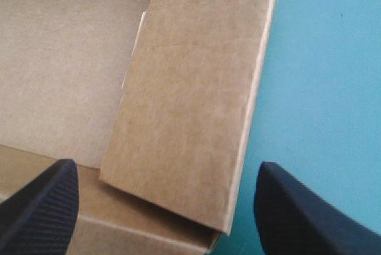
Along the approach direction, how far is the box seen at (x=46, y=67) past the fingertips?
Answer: 7.7 inches forward.
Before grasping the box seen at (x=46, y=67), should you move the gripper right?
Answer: no
